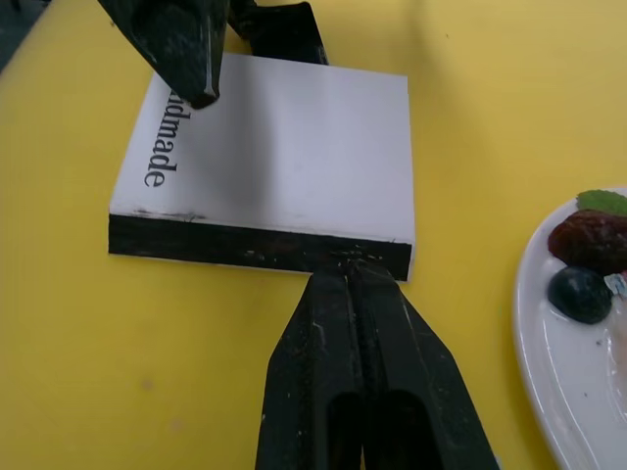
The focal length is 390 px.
* **the spot at pixel x=158, y=430 distance to camera:** 0.079 metres
* **the spot at pixel x=390, y=46 distance to camera:** 0.169 metres
* **camera-to-spot at pixel x=402, y=206 distance:** 0.111 metres
* **range delta the spot at pixel x=331, y=155 minus the spot at pixel x=589, y=451:** 0.042 metres
* **lens-to-spot at pixel x=502, y=350 distance:** 0.097 metres
